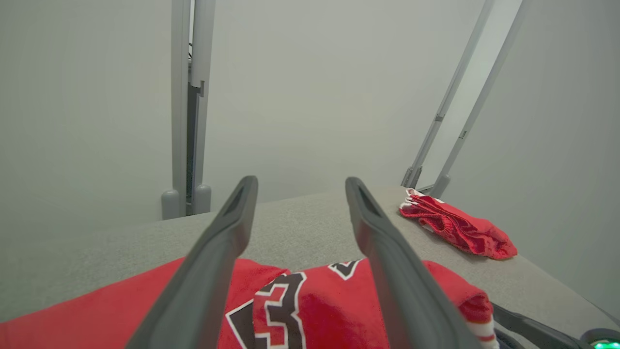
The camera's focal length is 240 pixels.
Tell me if the cloth would slide into a 2 cm opening without touching the sides.
No.
depth from camera for the cloth
No need to be exact.
From where the picture was taken, the cloth is about 40 cm away.
What is the longest measurement of the cloth? No need to be exact.
The span of the cloth along its longest direction is 22 cm.
